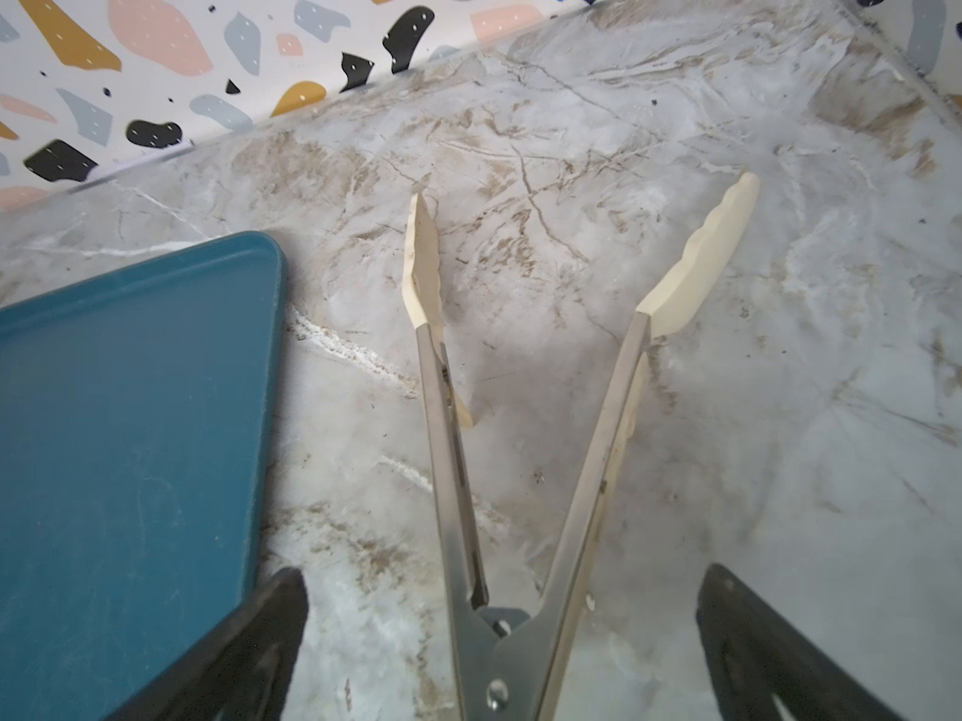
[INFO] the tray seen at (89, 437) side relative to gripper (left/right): Left
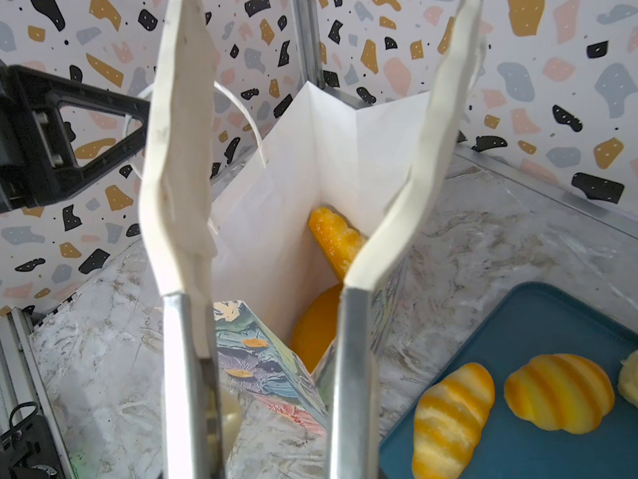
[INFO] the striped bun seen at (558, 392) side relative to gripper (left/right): Right
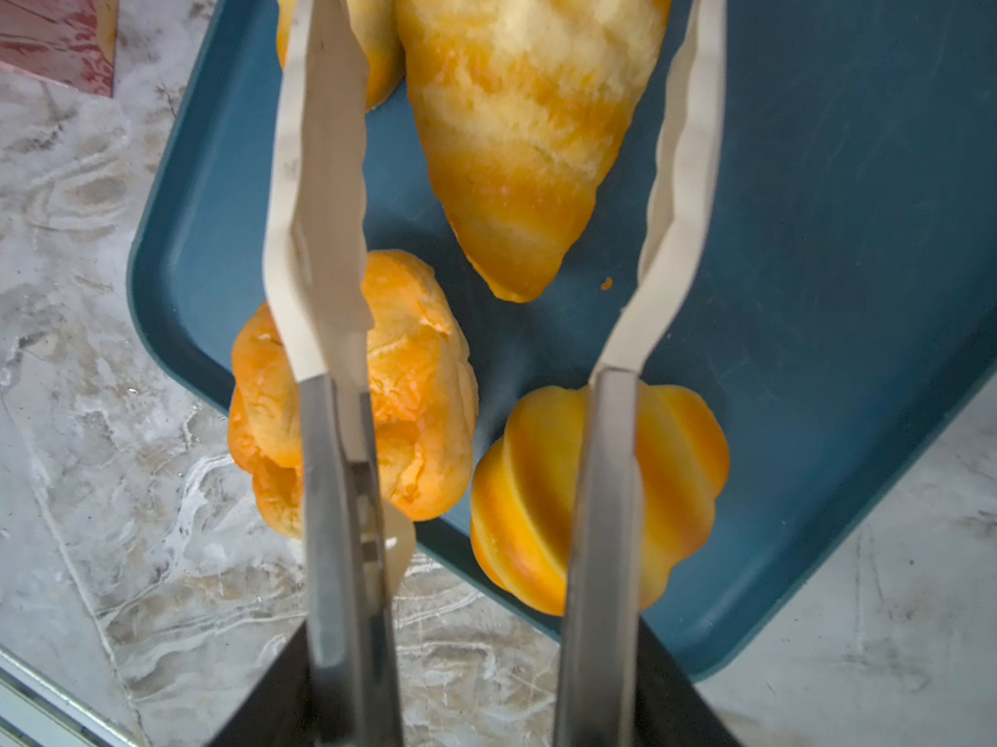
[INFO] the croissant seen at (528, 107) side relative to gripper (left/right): Right
